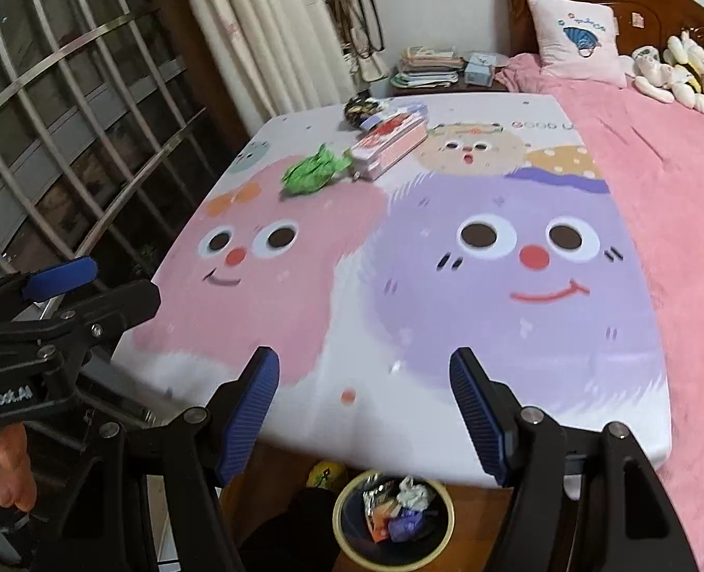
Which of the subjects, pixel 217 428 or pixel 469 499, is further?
pixel 469 499

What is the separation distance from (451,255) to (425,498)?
1.875ft

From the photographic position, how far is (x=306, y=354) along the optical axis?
29.9 cm

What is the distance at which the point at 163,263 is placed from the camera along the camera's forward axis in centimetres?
46.2

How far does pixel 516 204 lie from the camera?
333mm

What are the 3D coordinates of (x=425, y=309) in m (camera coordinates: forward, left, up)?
(0.292, -0.068, -0.022)

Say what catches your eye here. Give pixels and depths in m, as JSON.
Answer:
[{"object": "bin", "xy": [346, 536], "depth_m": 0.506}]

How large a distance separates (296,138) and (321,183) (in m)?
0.219

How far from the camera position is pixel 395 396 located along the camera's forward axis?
9.94 inches

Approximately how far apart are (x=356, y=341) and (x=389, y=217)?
16.3 centimetres

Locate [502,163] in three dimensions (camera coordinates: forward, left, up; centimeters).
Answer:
(38.2, -20.8, 16.8)

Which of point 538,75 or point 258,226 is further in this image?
point 538,75

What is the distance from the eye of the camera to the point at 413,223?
359mm

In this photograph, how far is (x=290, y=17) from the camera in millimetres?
634

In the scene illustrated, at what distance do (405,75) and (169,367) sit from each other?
48.39 inches

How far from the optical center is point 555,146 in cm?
37.6

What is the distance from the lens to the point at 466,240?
0.323 metres

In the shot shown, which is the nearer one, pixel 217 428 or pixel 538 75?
pixel 217 428
